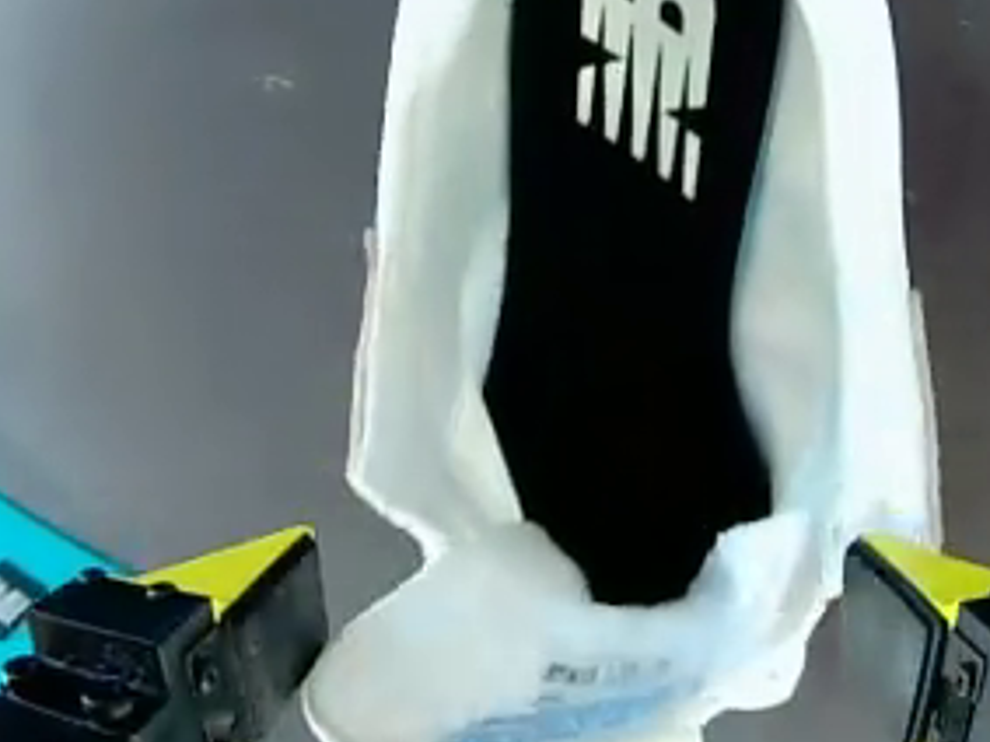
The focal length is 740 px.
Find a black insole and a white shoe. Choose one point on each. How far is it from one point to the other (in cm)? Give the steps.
Black insole: pixel (645, 5), depth ≈ 15.0 cm
White shoe: pixel (645, 117), depth ≈ 16.0 cm
Difference in the image plane ≈ 2.3 cm
Depth difference = 16.0 - 15.0 = 1.0 cm
Distance = sqrt(difference in the image plane^2 + depth difference^2) = sqrt(2.3^2 + 1.0^2) = 2.5 cm
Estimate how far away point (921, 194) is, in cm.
19.0
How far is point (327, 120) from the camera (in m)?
0.222
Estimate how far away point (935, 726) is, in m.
0.074
